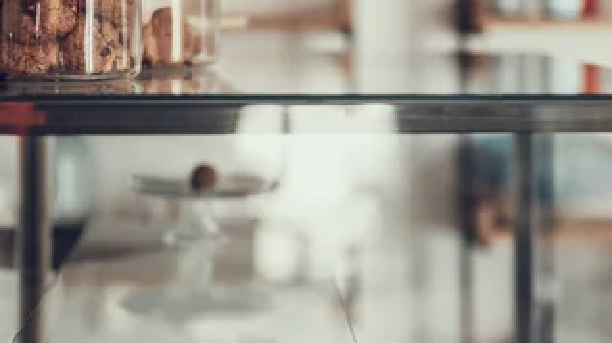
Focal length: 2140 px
[request] How far off is the glass panel at (x=357, y=85) from whoever took this picture, in cm? Number only.
[reply] 174
